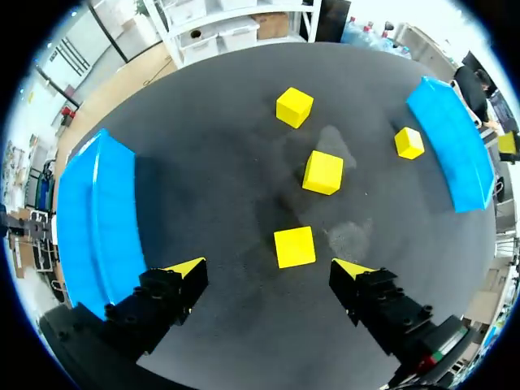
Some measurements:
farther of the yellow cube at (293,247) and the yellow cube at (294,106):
yellow cube at (294,106)
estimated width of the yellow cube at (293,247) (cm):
3.1
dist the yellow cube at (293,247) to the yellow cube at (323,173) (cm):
6.9
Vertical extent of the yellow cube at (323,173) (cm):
2.9
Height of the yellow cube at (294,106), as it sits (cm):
3.0
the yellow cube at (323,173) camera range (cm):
14.4
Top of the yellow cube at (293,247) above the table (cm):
3.0
